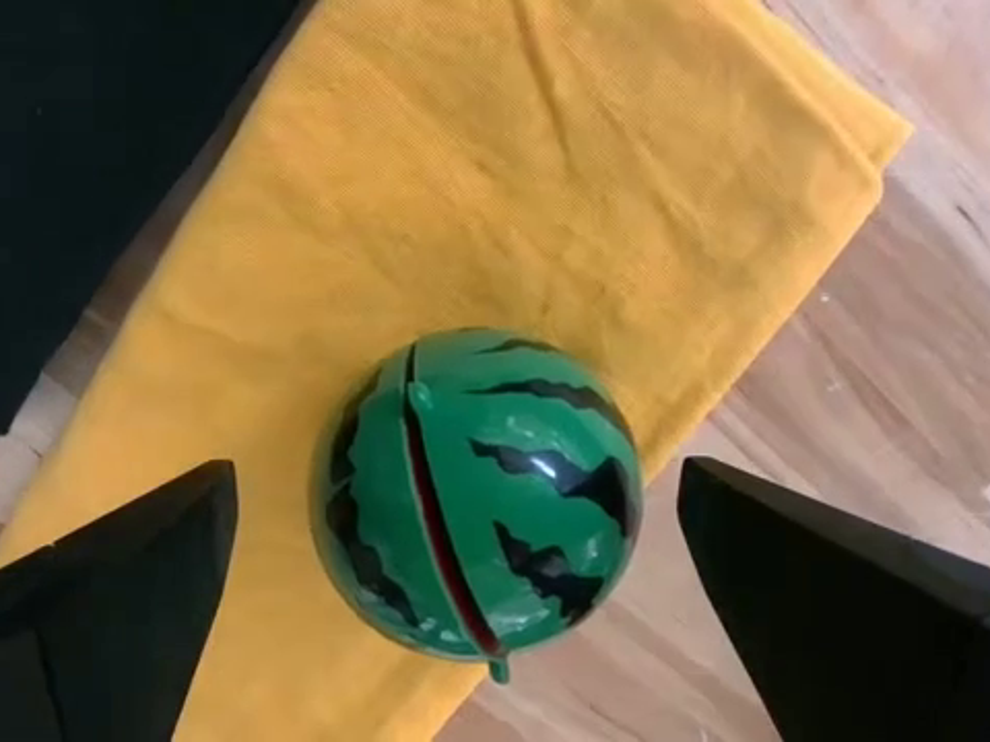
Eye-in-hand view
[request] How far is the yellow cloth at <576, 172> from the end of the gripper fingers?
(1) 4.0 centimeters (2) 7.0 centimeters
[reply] 2
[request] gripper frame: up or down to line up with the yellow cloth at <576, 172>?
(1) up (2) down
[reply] 1
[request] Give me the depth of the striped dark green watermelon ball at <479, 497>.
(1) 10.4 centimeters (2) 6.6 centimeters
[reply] 1
